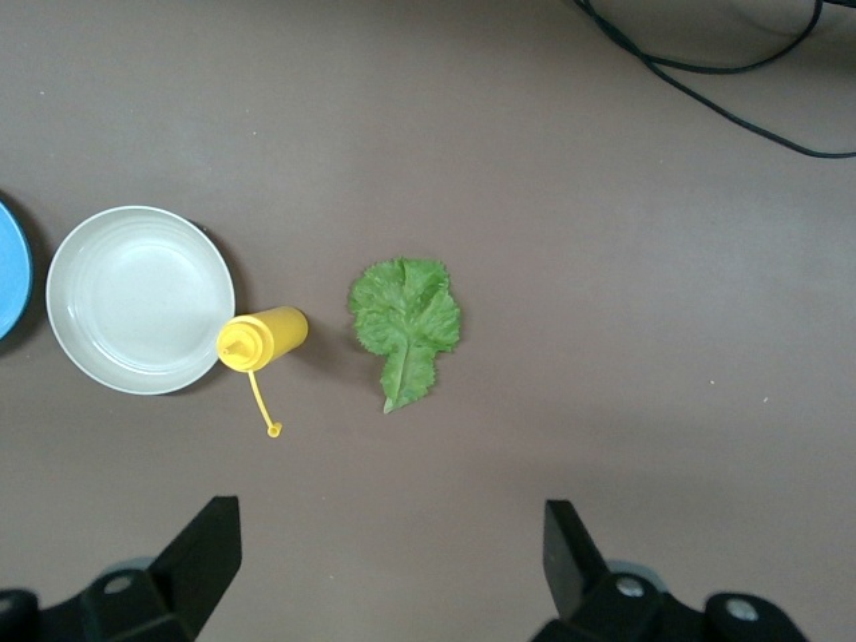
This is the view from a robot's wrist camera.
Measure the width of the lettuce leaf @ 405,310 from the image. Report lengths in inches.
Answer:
~4.3 in.
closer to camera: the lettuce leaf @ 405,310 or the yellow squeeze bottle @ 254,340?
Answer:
The yellow squeeze bottle.
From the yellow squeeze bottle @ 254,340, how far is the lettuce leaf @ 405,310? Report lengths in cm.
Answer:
~17.8 cm.
